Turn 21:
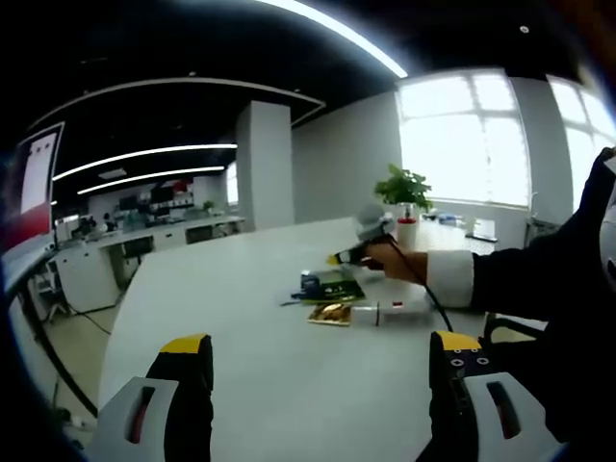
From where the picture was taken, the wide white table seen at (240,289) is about 426 mm away.
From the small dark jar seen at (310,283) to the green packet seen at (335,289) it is 63 mm.
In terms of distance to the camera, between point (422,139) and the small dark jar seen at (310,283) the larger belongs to point (422,139).
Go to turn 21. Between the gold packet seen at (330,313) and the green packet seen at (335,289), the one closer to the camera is the gold packet.
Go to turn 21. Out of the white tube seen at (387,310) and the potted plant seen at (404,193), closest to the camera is the white tube.
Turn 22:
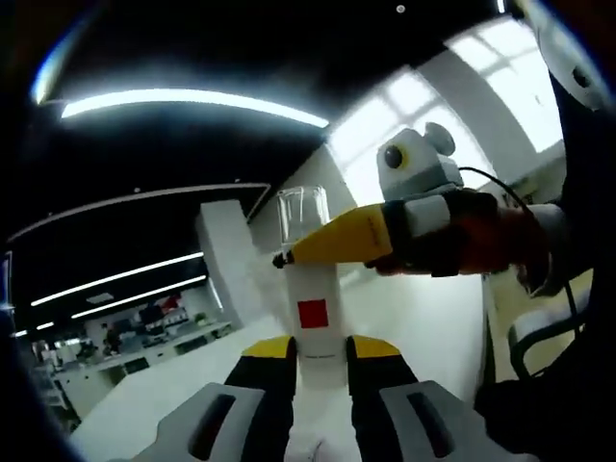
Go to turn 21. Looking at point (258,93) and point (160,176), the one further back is point (160,176).
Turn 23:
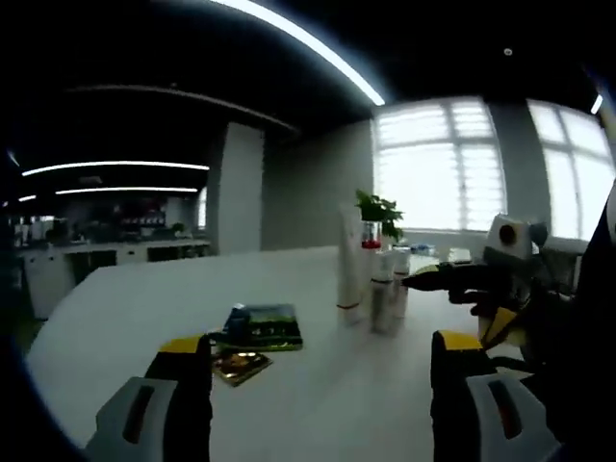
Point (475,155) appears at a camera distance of 1730 mm.
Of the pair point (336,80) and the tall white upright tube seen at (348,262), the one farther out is point (336,80).
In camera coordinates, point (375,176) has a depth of 2587 mm.
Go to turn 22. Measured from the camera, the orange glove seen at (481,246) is 138 mm away.
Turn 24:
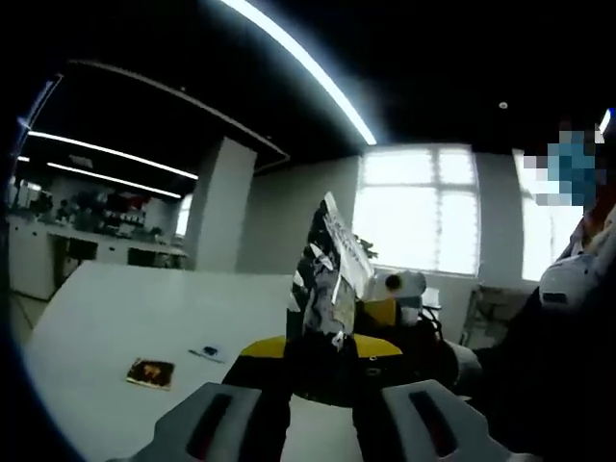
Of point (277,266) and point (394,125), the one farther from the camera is point (277,266).
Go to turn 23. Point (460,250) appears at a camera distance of 1273 mm.
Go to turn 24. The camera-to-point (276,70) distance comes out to 1665 mm.
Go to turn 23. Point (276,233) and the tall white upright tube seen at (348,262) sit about 3624 mm from each other.
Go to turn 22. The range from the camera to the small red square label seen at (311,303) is 106 mm.
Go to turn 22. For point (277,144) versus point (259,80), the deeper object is point (277,144).
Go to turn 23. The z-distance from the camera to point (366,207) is 1118 mm.
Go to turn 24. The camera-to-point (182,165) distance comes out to 3707 mm.
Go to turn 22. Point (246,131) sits 2394 mm from the camera.
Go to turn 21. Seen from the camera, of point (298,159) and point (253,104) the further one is point (298,159).
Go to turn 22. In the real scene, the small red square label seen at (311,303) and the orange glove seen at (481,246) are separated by 155 mm, point to point.
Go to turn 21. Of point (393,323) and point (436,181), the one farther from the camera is point (436,181).
